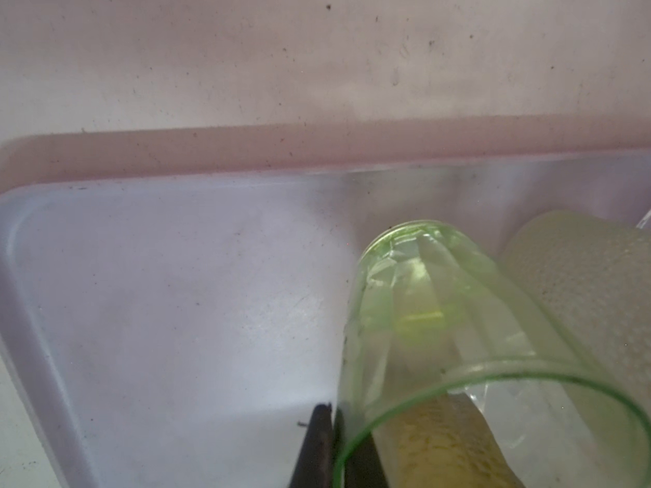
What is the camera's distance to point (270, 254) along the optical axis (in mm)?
156

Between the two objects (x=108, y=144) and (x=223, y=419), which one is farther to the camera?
(x=223, y=419)

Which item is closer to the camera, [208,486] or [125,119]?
[125,119]

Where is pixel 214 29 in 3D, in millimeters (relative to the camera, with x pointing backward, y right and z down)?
(-120, -39, -71)

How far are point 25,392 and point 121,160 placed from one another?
11.7 centimetres

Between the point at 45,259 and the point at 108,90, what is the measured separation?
6.9 centimetres

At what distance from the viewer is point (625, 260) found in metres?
0.127

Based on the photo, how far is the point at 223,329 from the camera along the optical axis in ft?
0.552

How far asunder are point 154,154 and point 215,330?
0.080 metres

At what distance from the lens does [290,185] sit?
0.475 feet

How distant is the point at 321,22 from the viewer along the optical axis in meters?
0.125

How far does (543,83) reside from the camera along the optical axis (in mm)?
146

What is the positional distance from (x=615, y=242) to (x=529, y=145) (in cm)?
5.1

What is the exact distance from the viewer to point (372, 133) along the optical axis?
0.468ft

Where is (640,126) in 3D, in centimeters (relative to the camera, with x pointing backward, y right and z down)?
(-16.0, 15.0, -5.3)

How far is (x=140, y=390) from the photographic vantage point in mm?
175

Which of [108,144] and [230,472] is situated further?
[230,472]
